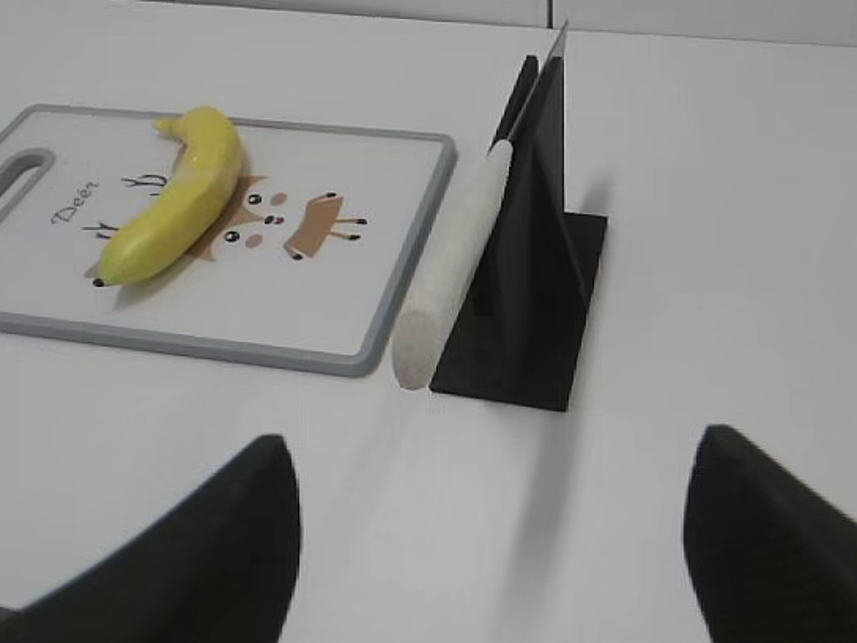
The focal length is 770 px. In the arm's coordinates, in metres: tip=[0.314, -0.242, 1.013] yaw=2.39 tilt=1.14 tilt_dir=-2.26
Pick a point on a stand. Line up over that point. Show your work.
Stand: at (526, 300)
Going straight down, the gripper lands: below the picture
Error right in the picture ≈ -0.005 m
Error up in the picture ≈ 0.224 m
Picture right, in the arm's axes = (cos(yaw), sin(yaw)) = (cos(2.39), sin(2.39)) = (-0.731, 0.683)
Picture up, in the arm's axes = (-sin(yaw), cos(yaw)) = (-0.683, -0.731)
Move = error right × picture right + error up × picture up = -0.005 × (-0.731, 0.683) + 0.224 × (-0.683, -0.731) = (-0.149, -0.167) m
Goal = tip + move = (0.314, -0.242) + (-0.149, -0.167) = (0.165, -0.409) m
Length of the move = √((-0.149)² + (-0.167)²) = 0.224 m
Lined up before the move (within 0.02 m)? 0.224 ≥ 0.02, so no
